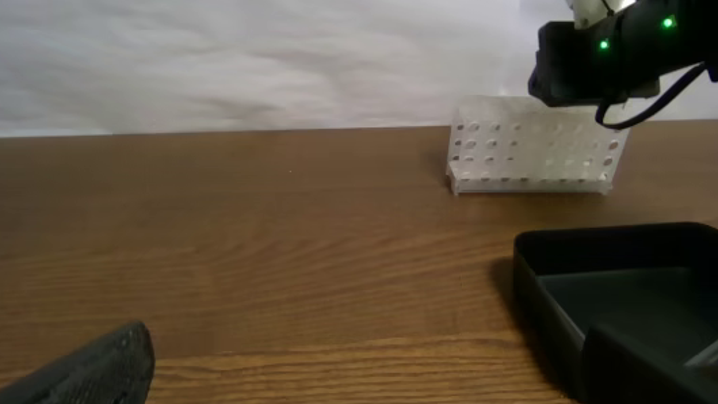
what depth is point 130,60 at
1) 94.9 cm
2) 273.1 cm
3) 161.0 cm
4) 55.9 cm
4
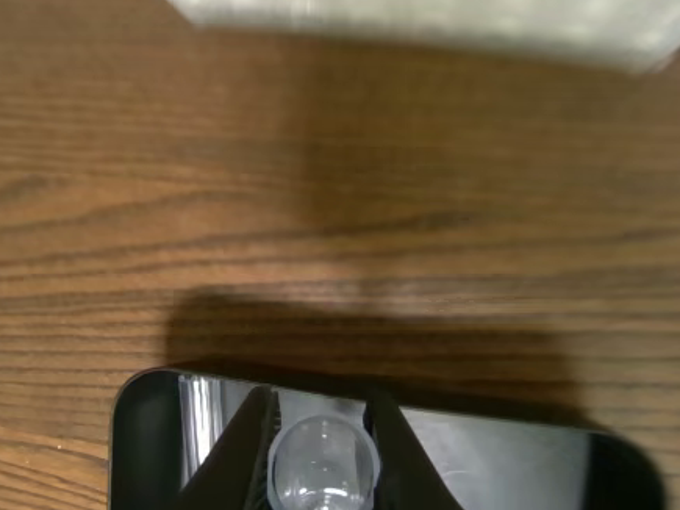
what depth is point 626,327 at
1) 13.4 cm
2) 19.8 cm
2
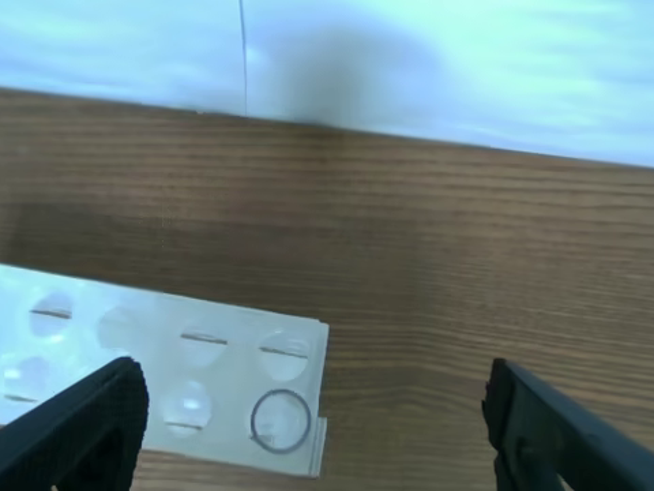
what depth is point 329,92 at
1) 115.6 cm
2) 57.4 cm
3) 14.2 cm
4) 28.5 cm
4
